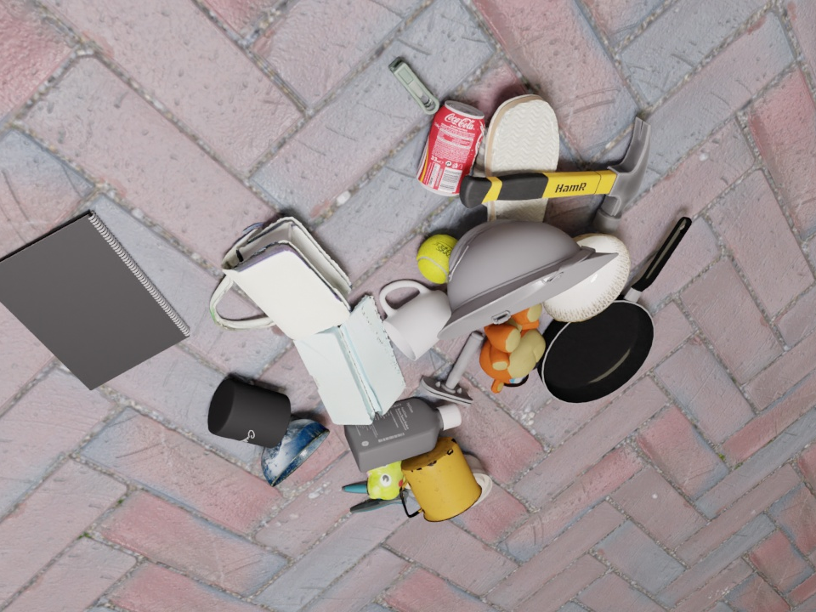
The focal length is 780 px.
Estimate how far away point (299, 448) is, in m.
1.103
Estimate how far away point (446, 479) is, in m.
1.153
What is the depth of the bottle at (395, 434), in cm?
119.3
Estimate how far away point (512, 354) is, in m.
1.112
